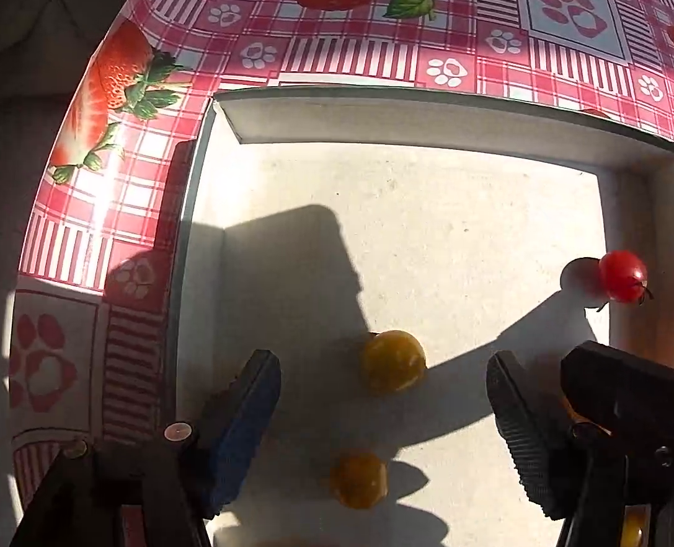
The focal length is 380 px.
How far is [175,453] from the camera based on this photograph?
0.245 feet

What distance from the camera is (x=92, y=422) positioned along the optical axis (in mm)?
147

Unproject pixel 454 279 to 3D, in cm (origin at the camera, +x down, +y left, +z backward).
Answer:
(0.2, -4.7, -14.8)

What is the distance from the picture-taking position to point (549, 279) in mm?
143

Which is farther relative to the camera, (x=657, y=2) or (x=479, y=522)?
(x=657, y=2)

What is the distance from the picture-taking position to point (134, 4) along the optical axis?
13.5cm

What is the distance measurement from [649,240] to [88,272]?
10.40 inches

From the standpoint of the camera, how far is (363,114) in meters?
0.14

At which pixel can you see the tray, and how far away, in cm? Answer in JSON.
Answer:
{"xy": [671, 218], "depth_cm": 12.3}

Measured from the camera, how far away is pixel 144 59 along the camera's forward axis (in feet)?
0.52

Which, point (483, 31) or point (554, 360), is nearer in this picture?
point (554, 360)

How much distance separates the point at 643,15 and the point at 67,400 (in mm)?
416

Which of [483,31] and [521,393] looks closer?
[521,393]

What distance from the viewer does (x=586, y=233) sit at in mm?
144

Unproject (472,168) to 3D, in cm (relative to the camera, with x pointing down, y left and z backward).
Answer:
(-4.5, -5.8, -15.4)

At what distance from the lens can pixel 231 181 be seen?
6.51 inches

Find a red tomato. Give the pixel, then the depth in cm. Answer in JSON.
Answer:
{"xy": [622, 275], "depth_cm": 12.3}

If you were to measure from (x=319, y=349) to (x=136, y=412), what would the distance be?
0.310 feet

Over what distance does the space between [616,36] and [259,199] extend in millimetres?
236
